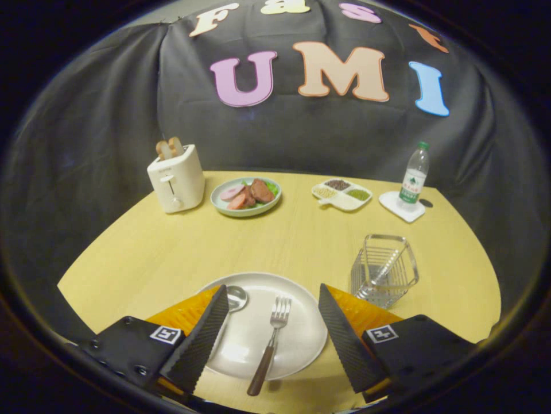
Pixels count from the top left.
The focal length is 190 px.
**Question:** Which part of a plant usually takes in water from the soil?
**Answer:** The roots

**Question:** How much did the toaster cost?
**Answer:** The photo doesn't show the toaster's price, so I can't tell.

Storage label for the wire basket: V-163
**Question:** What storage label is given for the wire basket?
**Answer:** The wire basket's storage label is V-163.

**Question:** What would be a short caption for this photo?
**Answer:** Gripper above a table set with food

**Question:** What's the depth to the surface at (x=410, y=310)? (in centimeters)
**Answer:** 20.6 cm.

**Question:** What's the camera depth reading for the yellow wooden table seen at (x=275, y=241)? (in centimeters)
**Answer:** 39.3 cm.

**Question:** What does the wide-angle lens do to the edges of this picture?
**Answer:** The edges look curved and fade into a dark rounded border.

